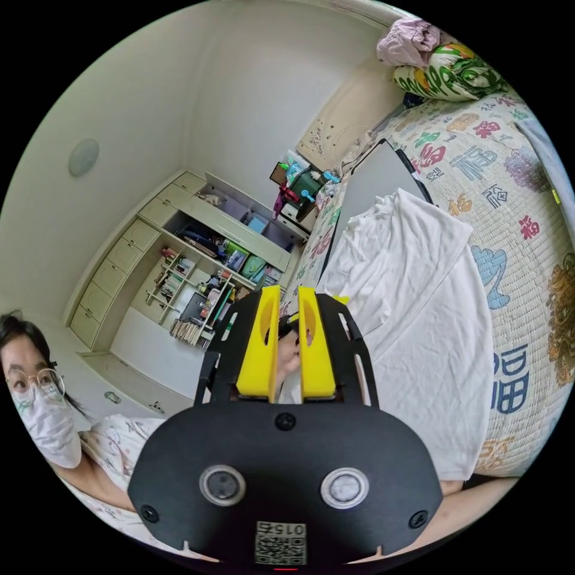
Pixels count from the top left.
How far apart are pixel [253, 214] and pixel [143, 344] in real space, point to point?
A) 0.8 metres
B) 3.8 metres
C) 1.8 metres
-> B)
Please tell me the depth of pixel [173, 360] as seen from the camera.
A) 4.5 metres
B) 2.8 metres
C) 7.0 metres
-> B)
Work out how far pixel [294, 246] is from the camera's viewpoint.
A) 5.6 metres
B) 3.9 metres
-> B)
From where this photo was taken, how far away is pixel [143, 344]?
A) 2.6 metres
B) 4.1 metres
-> A)
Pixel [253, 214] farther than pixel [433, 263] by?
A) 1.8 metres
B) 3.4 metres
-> B)
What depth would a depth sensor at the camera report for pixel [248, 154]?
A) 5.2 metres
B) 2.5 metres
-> B)
